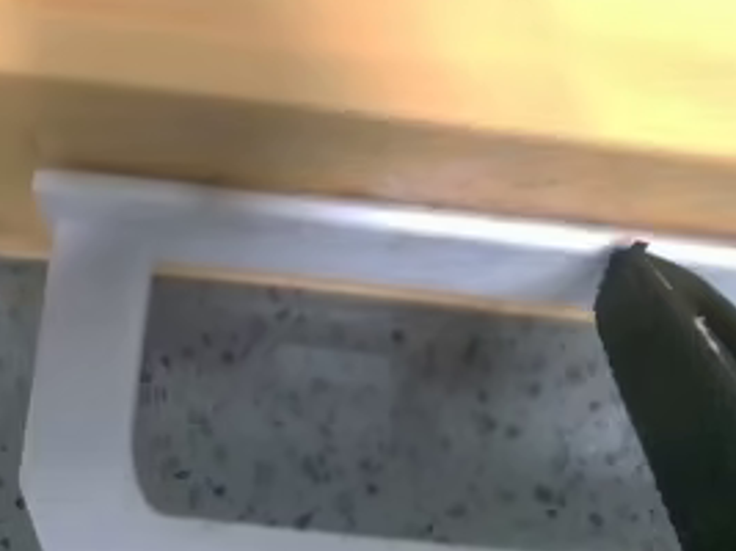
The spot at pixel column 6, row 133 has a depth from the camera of 4 inches.
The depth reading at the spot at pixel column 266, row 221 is 5 inches.
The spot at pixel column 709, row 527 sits 4 inches from the camera.
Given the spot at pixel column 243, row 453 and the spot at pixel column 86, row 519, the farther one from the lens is the spot at pixel column 243, row 453.
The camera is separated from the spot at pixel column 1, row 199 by 5 inches.
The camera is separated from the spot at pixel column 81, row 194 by 5 inches.
